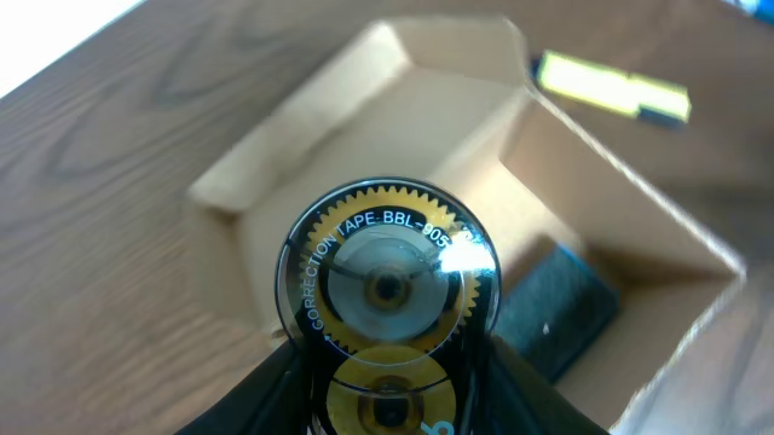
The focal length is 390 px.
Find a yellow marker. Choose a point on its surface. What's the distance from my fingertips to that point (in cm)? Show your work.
Where the fingertips would meet: at (386, 356), depth ≈ 9.5 cm
Yellow marker: at (641, 97), depth ≈ 29.4 cm
Forward = object depth - fingertip depth = 29.4 - 9.5 = 19.9 cm
Right of the fingertips ≈ 19.1 cm
Down from the fingertips ≈ -12.5 cm
Distance = sqrt(forward^2 + right^2 + down^2) = sqrt(19.9^2 + 19.1^2 + (-12.5)^2) = 30.3 cm
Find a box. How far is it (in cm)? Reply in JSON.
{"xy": [423, 108], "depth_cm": 25.6}
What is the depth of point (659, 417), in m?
0.259
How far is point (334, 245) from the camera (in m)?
0.082
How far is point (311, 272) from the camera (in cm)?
8.2
